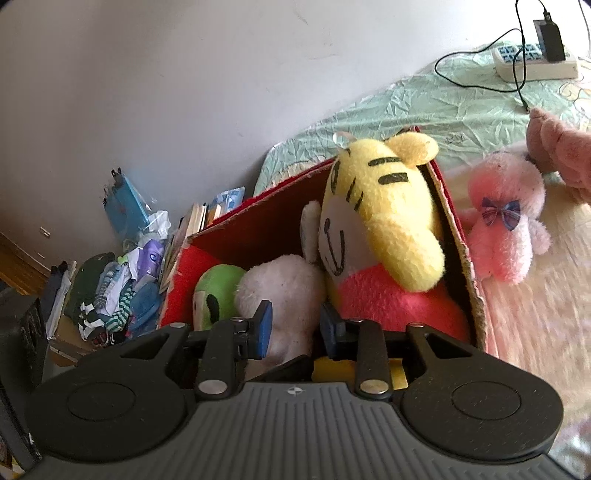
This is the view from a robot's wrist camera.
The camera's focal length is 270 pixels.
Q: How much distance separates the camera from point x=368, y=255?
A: Approx. 146 mm.
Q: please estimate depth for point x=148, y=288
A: Approx. 653 mm.
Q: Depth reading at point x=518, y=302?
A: Approx. 177 mm.
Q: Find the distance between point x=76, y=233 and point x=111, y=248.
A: Approx. 264 mm.
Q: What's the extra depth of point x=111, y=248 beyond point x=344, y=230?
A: Approx. 948 mm.
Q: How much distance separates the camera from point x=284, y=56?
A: Approx. 477 mm.
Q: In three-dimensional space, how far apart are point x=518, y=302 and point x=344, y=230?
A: Approx. 175 mm.
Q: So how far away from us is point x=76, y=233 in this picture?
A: Approx. 1093 mm.
